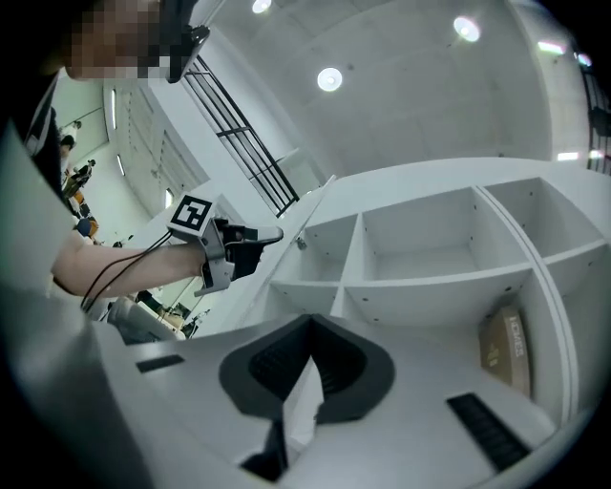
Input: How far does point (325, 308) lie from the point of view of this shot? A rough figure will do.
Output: ~0.45 meters
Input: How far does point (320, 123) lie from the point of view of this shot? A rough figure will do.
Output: ~3.18 meters
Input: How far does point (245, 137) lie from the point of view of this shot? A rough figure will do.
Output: ~1.94 meters
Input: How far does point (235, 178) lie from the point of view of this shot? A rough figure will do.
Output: ~1.58 meters
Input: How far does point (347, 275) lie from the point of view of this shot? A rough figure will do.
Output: ~0.33 meters
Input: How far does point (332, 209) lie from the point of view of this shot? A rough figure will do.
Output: ~1.34 meters
